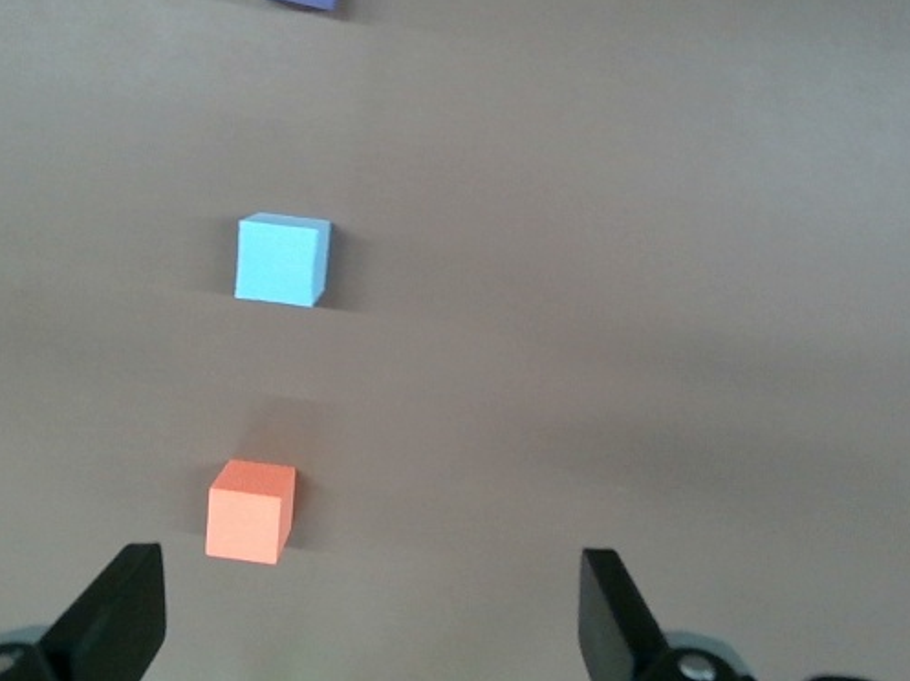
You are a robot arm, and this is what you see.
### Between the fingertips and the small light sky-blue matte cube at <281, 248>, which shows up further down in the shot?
In the shot, the fingertips appear further down.

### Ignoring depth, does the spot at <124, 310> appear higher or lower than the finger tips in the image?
The spot at <124, 310> is higher in the image.

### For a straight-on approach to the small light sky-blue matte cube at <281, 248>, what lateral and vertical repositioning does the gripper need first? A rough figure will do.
Pointing the fingers straight at the small light sky-blue matte cube at <281, 248> calls for a shift of 94 millimeters left and 61 millimeters up.

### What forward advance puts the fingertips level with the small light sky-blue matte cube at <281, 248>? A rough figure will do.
The forward distance from the fingertips along the tool axis to the small light sky-blue matte cube at <281, 248> is 379 millimeters.

